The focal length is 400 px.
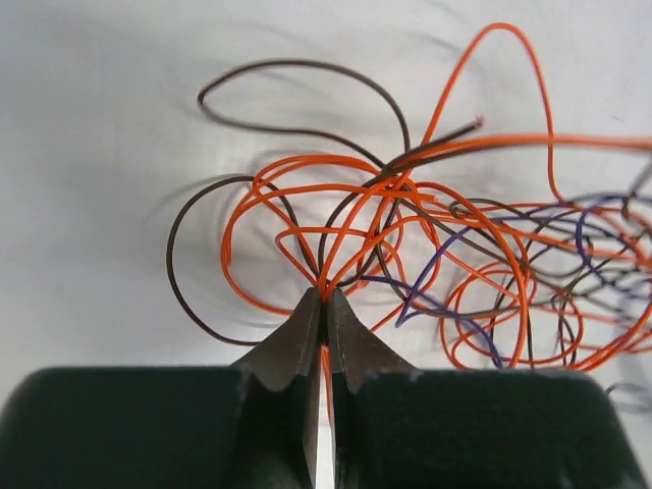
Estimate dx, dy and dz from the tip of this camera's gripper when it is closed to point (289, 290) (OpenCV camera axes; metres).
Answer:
(-0.009, -0.002, 0.014)

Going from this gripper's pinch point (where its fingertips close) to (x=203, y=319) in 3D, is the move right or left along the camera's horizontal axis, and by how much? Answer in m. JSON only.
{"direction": "left", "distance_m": 0.041}

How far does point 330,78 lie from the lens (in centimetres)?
15.1

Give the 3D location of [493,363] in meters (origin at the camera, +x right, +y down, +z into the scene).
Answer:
(0.099, 0.060, 0.217)

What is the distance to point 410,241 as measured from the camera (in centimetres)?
18.0

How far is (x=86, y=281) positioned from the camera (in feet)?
0.448

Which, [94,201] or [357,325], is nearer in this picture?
[357,325]

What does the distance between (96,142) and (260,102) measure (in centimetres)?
5.6

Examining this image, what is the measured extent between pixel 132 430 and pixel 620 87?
0.270 m

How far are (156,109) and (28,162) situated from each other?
42 mm

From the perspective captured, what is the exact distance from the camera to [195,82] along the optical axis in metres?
0.135

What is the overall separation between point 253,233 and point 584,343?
0.722ft

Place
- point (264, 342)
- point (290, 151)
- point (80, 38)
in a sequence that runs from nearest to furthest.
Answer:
point (264, 342) → point (80, 38) → point (290, 151)

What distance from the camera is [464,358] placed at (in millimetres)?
208

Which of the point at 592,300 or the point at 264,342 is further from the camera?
the point at 592,300

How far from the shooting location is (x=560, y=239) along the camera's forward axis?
0.214m

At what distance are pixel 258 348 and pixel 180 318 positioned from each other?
0.236ft

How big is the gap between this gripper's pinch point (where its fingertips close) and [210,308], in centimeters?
3.9

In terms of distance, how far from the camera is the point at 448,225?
0.605 ft

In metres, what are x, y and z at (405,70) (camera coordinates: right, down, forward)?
(0.038, -0.075, 0.161)

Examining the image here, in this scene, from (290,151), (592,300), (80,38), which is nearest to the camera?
(80,38)

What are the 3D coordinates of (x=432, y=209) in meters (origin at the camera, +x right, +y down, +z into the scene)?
(0.053, -0.020, 0.177)

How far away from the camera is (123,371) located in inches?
1.33

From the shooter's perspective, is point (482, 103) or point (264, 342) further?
point (482, 103)

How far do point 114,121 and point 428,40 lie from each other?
4.93 inches

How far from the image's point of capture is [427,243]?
0.606 feet

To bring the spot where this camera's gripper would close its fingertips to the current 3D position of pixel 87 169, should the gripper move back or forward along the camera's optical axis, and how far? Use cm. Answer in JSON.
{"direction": "back", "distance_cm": 2.0}
